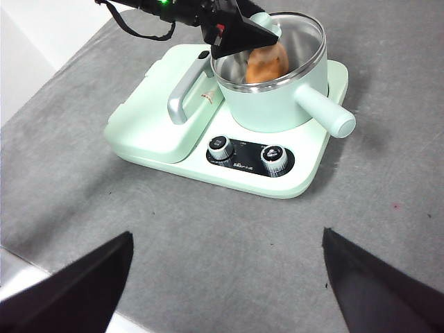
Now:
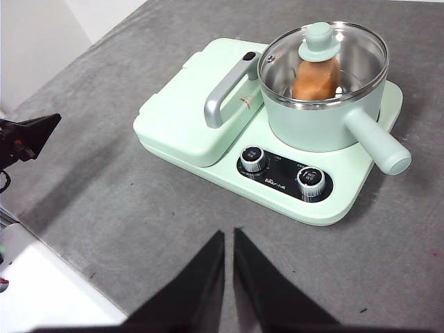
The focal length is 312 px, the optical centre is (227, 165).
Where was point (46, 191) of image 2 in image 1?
[27, 214]
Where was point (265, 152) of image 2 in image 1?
[231, 140]
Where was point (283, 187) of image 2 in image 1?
[250, 168]
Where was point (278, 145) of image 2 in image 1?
[242, 132]
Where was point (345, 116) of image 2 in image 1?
[295, 93]
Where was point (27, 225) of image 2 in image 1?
[12, 249]
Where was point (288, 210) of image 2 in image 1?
[257, 188]
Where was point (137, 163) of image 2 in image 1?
[113, 173]
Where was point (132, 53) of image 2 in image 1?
[97, 73]
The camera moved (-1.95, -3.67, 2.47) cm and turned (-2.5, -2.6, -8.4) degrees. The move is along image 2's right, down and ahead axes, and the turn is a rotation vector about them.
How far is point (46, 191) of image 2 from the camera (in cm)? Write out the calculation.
Same point in image 1: (27, 214)
Lens distortion: small
Corrected for the turn = (27, 214) rotated by (2.5, 2.6, 8.4) degrees = (43, 171)
Disparity in y = 171 - 191 = -20 px
Pixels from centre = 171 - 165 = 6 px
Depth = (focal length × move down - pixels from centre × move ahead) / disparity = (312 × (-3.67) - 6 × 2.47) / (-20) = (-1145.04 - 14.82) / (-20) = -1159.86 / (-20) = 58.0 cm
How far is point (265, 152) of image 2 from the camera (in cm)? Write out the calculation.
Same point in image 1: (231, 140)
Lens distortion: small
Corrected for the turn = (231, 140) rotated by (2.5, 2.6, 8.4) degrees = (250, 128)
Disparity in y = 128 - 152 = -24 px
Pixels from centre = 128 - 165 = -37 px
Depth = (focal length × move down - pixels from centre × move ahead) / disparity = (312 × (-3.67) - (-37) × 2.47) / (-24) = (-1145.04 - (-91.39)) / (-24) = -1053.65 / (-24) = 43.9 cm
